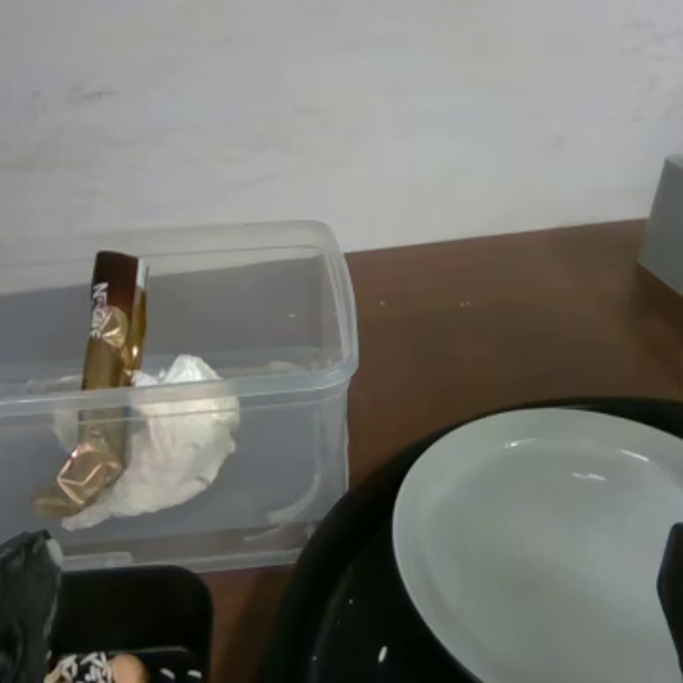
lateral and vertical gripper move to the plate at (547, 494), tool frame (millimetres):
98 to the right, then 146 down
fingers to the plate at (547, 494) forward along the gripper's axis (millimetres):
190
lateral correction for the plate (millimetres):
98 to the right
